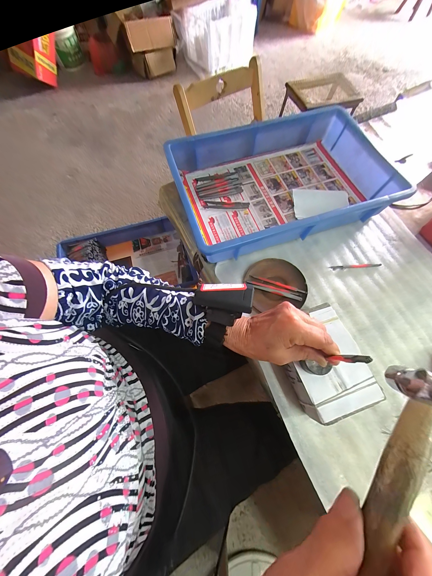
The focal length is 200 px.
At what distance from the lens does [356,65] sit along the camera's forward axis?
1616 millimetres

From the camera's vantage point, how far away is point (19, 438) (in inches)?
5.49

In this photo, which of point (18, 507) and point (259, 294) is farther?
point (259, 294)

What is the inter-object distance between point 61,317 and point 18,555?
0.565 feet

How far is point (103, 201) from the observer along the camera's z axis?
1.169 metres

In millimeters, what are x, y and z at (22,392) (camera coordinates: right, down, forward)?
(-143, 77, 144)

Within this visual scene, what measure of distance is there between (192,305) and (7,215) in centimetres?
162.0

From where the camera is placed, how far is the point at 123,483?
19.1cm

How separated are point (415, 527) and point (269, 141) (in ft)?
1.985

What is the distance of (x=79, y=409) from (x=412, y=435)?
24.9cm

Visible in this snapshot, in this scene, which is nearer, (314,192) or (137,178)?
(314,192)

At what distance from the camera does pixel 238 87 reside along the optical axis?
2.331ft

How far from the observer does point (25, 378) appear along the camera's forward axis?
149 millimetres

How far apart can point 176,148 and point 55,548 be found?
21.99 inches

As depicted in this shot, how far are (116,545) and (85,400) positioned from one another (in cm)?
11.7

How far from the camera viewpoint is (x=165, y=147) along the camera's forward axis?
1.323 feet

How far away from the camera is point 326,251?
1.331ft

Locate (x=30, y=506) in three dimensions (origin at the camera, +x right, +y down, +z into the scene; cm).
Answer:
(-12.5, 14.7, 13.2)

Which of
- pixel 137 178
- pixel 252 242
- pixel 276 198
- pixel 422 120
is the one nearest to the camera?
pixel 252 242

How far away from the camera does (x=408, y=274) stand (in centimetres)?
38.7

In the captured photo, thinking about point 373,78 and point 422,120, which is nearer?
point 422,120

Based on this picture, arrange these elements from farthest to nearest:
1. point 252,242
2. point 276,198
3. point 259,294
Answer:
1. point 276,198
2. point 259,294
3. point 252,242

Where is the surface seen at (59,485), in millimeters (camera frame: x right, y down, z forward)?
(-116, 146, 145)
